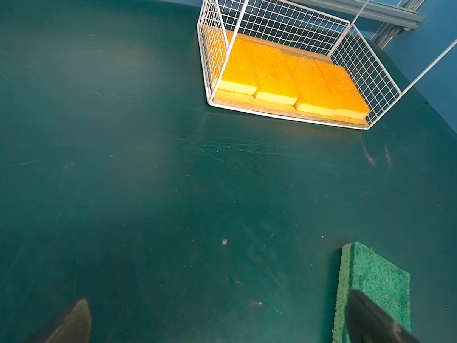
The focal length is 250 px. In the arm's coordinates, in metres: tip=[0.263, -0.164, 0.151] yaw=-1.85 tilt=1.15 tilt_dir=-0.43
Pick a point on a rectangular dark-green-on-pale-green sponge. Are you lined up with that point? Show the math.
Rectangular dark-green-on-pale-green sponge: pixel (368, 274)
Going straight down, the gripper lands at: (159, 323)
Offset right in the picture ~ 0.211 m
Offset up in the picture ~ 0.045 m
Picture right, in the arm's axes = (cos(yaw), sin(yaw)) = (cos(-1.85), sin(-1.85)) = (-0.276, -0.961)
Picture up, in the arm's axes = (-sin(yaw), cos(yaw)) = (0.961, -0.276)
Move = offset right * picture right + offset up * picture up = 0.211 * (-0.276, -0.961) + 0.045 * (0.961, -0.276) = (-0.015, -0.215) m
Target = tip + move = (0.263, -0.164) + (-0.015, -0.215) = (0.248, -0.379) m
Length of the move = sqrt((-0.015)**2 + (-0.215)**2) = 0.216 m
Lined up (within 0.02 m)? 0.216 >= 0.02, so no
